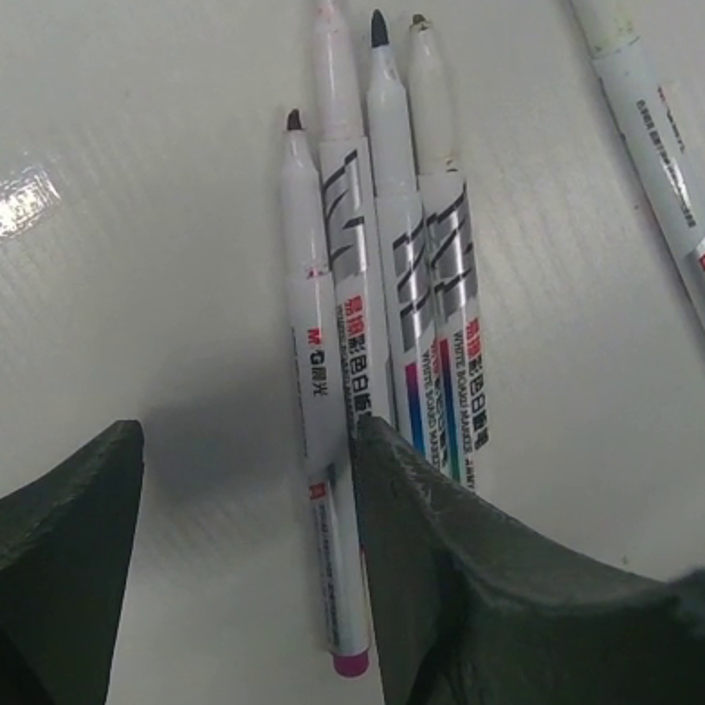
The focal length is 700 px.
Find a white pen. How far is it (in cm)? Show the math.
Position in the image: (435, 141)
Opposite edges: (422, 16), (475, 451)
Span in pixels = √((475 − 422)² + (451 − 16)²) = 438 px
Real span ≈ 9.3 cm
Depth = focal length × real span / span in pixels = 700 × 9.3 / 438 = 14.9 cm
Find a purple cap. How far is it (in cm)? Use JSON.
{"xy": [352, 668], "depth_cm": 16.8}
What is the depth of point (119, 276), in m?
0.146
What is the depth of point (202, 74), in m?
0.138
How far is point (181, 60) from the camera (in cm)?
13.7
